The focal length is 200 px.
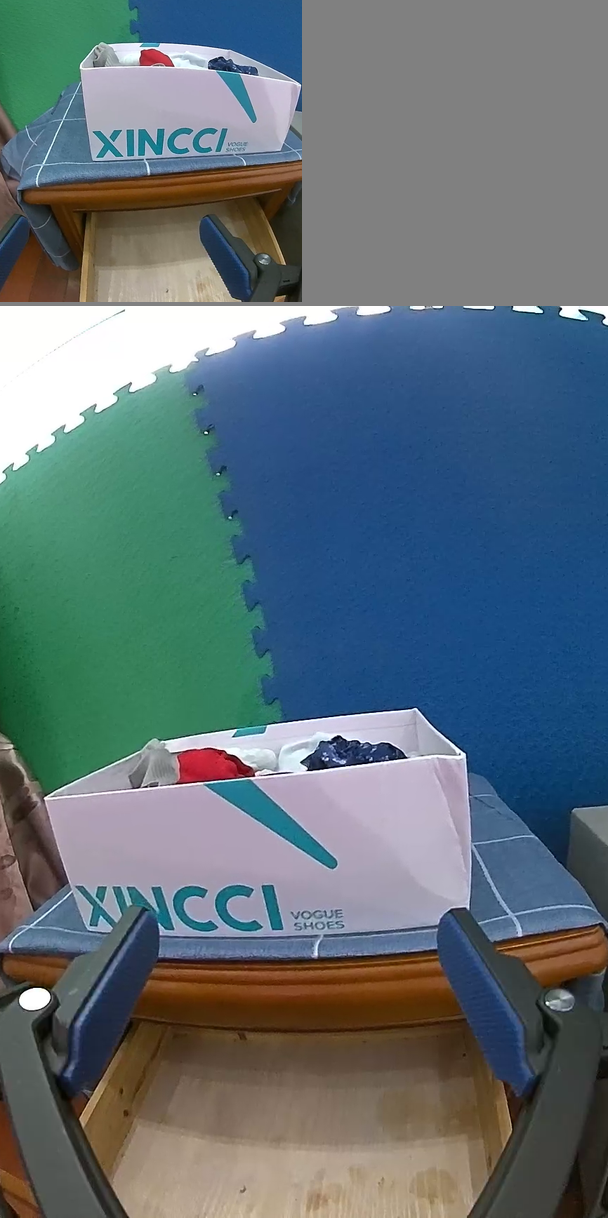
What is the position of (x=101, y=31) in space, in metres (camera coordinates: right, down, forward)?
(-0.127, -0.345, 0.500)

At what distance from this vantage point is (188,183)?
234 mm

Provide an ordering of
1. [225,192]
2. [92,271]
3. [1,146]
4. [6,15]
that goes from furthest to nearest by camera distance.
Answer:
1. [1,146]
2. [6,15]
3. [92,271]
4. [225,192]

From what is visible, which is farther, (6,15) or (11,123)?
(11,123)

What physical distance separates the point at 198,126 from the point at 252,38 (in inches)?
20.18

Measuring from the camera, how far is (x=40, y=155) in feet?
0.799

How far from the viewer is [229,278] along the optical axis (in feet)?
0.247

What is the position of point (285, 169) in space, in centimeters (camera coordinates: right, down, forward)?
(20.8, 2.5, 25.9)

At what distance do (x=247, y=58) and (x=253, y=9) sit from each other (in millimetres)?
310

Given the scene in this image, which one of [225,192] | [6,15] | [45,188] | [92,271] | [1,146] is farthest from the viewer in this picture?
[1,146]

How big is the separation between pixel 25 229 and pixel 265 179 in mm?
279

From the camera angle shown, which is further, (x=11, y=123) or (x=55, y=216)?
(x=11, y=123)

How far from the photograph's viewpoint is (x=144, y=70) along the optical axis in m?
0.185

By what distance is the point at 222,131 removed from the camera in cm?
24.1

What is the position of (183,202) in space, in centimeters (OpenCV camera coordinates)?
(4.4, 6.7, 26.0)

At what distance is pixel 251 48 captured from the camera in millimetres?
537

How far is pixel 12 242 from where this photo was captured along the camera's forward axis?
74 mm

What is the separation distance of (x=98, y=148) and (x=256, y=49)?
61.1 centimetres

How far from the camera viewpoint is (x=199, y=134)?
0.240 m

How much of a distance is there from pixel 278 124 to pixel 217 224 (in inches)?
8.85

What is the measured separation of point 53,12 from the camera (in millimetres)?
437

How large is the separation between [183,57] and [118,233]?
15.28 inches
